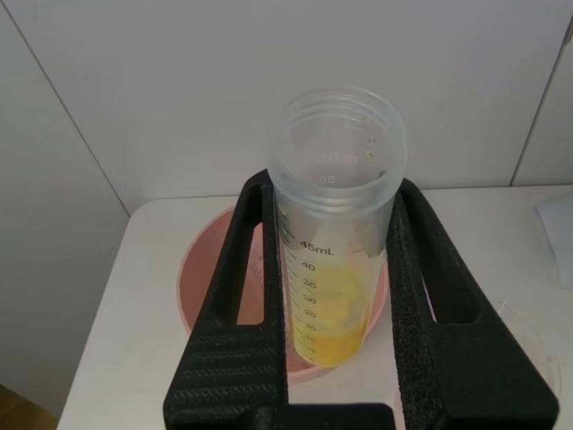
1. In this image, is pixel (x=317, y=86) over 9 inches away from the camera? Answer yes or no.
yes
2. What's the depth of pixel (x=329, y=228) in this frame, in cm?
11 centimetres
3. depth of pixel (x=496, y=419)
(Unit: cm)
6 centimetres
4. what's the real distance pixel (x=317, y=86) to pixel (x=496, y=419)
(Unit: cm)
33 centimetres
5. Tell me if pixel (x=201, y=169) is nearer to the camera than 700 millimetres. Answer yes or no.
yes
